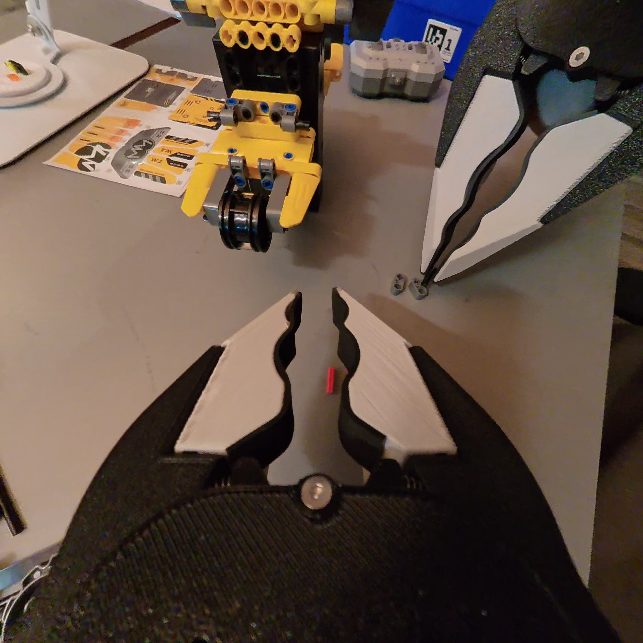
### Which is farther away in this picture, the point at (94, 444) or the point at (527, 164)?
point at (94, 444)

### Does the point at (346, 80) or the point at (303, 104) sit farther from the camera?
point at (346, 80)

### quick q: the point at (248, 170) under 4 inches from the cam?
No.

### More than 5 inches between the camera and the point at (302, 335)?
Yes.

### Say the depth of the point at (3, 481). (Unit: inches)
5.5

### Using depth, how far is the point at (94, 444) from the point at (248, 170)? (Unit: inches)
6.9

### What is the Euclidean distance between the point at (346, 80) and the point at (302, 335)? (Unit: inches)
13.3

